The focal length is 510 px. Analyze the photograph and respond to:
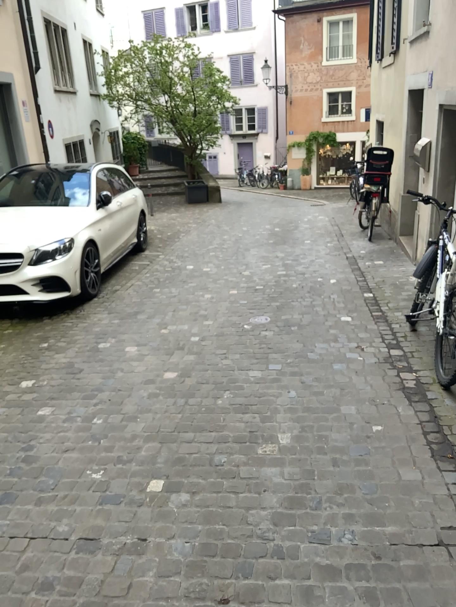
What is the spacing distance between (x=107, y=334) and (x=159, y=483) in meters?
2.28

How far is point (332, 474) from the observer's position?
7.95 ft

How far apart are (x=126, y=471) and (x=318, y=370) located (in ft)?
5.14

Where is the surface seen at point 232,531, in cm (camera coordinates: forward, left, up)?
(210, -2, -97)

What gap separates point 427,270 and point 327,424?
1478 millimetres

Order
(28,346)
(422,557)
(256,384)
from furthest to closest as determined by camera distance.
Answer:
(28,346)
(256,384)
(422,557)

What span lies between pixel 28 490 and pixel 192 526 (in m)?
0.86

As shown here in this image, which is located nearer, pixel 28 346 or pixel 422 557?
pixel 422 557

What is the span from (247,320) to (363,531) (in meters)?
2.75

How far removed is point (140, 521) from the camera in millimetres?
2193

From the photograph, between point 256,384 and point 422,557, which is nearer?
point 422,557

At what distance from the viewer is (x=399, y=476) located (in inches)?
93.7

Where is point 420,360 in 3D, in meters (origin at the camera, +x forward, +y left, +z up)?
(3.56, -1.35, -0.45)

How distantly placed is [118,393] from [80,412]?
30 cm

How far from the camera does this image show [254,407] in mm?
3100

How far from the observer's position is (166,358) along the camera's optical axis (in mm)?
3938

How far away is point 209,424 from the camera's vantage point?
294 centimetres

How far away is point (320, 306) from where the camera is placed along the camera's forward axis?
4938mm

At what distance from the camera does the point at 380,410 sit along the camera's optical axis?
2965 mm

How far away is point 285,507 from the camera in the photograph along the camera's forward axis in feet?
7.28

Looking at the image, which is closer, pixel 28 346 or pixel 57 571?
pixel 57 571

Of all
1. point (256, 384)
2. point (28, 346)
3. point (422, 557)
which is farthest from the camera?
point (28, 346)

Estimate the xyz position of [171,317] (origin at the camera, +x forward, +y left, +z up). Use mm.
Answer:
(4852, 534, -200)
